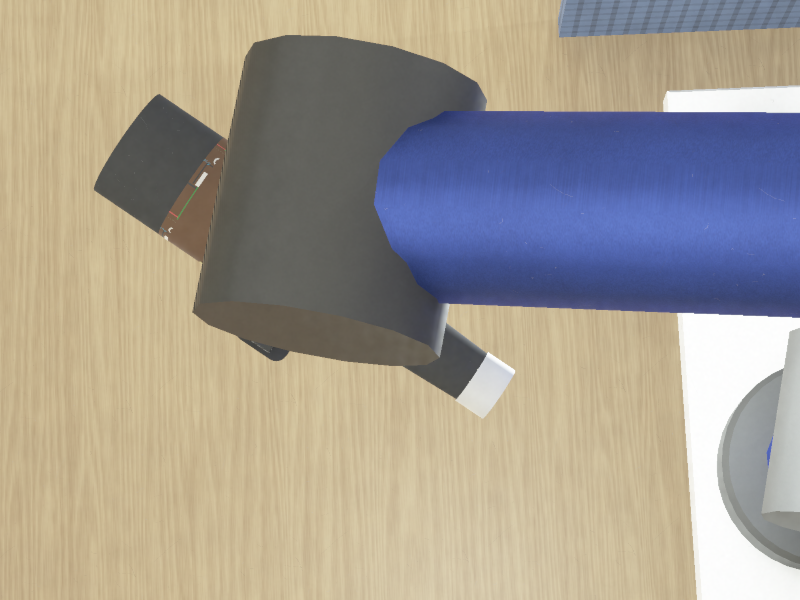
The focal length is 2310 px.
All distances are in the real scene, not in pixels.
Give me the direct distance from the point at (582, 275) to the point at (678, 540). Reply in plain English.
Answer:
roughly 4.6 feet
Would you say the point at (507, 355) sits under 10 feet away from the camera? (Y/N)
Answer:
Y
what is distance between the point at (770, 290) and the point at (386, 123)
Reply in plain English.
Answer:
Around 0.5 feet, point to point.
Estimate how far from the lens the point at (386, 123) is. Reply in plain English.
Answer:
Estimated at 3.0 feet.
Where along the depth axis is the point at (678, 540), counting from the camera? Reply in plain English.
Answer:
Its depth is about 7.4 feet.
